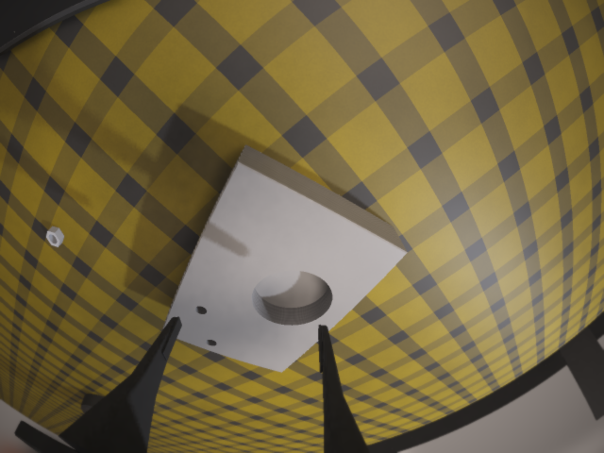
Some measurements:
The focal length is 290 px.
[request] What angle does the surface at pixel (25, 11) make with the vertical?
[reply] Approximately 90°
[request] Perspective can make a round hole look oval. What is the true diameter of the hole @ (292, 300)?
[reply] Approximately 35 millimetres
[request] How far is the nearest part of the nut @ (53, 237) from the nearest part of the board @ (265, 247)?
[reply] Approximately 73 millimetres
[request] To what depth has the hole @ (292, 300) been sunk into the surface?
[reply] Approximately 11 millimetres
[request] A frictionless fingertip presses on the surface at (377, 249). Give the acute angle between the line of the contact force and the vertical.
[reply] Approximately 0°
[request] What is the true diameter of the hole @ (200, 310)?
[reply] Approximately 6 millimetres
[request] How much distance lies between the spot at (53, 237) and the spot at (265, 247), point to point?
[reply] Approximately 126 millimetres
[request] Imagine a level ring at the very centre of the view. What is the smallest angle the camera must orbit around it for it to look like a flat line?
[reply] Approximately 57°
